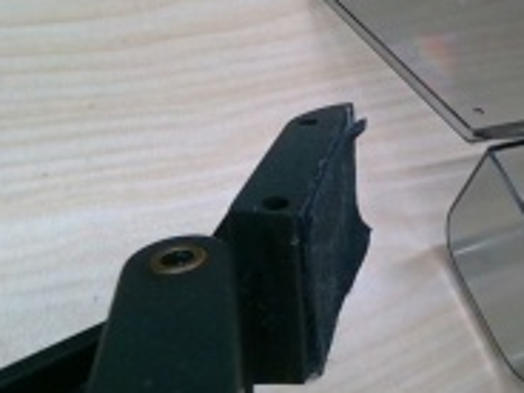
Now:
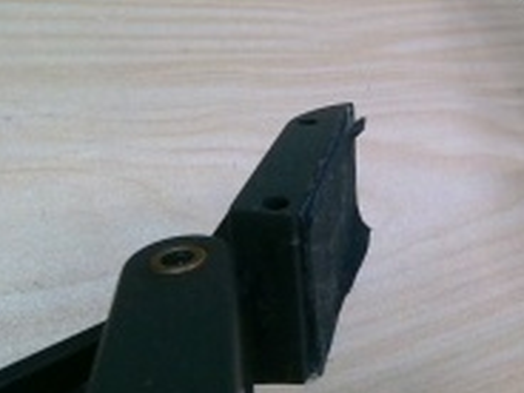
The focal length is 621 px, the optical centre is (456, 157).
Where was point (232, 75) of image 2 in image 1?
[95, 197]
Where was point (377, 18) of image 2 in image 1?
[259, 109]
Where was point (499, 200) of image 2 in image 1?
[387, 296]
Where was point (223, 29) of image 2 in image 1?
[87, 146]
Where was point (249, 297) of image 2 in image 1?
on the gripper
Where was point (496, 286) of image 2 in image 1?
out of view
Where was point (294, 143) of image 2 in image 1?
on the gripper
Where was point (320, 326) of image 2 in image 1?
on the gripper
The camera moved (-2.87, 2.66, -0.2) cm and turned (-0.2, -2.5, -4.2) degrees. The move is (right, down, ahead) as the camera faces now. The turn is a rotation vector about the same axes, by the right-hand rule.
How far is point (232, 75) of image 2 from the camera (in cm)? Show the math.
Same point in image 1: (95, 197)
Lens distortion: small
Corrected for the turn = (95, 197) rotated by (0.2, 2.5, 4.2) degrees = (129, 169)
Shift in x = 129 - 232 = -103 px
Pixels from centre = 129 - 456 = -327 px
Depth = (focal length * move right - pixels from centre * move ahead) / shift = (621 * (-2.87) - (-327) * (-0.2)) / (-103) = (-1782.27 - 65.4) / (-103) = -1847.67 / (-103) = 17.9 cm
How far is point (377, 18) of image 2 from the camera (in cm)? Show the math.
Same point in image 1: (259, 109)
Lens distortion: small
Corrected for the turn = (259, 109) rotated by (0.2, 2.5, 4.2) degrees = (292, 94)
Shift in x = 292 - 377 = -85 px
Pixels from centre = 292 - 456 = -164 px
Depth = (focal length * move right - pixels from centre * move ahead) / shift = (621 * (-2.87) - (-164) * (-0.2)) / (-85) = (-1782.27 - 32.8) / (-85) = -1815.07 / (-85) = 21.4 cm
